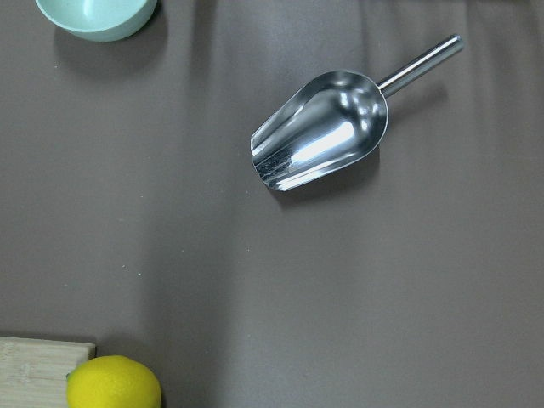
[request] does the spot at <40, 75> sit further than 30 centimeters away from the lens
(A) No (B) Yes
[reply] (B)
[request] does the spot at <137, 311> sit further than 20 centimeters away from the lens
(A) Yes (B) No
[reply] (A)
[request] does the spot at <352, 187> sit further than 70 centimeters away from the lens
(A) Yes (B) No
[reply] (B)
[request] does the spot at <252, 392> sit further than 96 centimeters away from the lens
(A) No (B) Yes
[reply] (A)
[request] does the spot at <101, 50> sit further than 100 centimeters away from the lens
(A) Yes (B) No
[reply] (B)
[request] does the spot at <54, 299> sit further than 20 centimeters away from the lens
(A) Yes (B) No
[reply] (A)
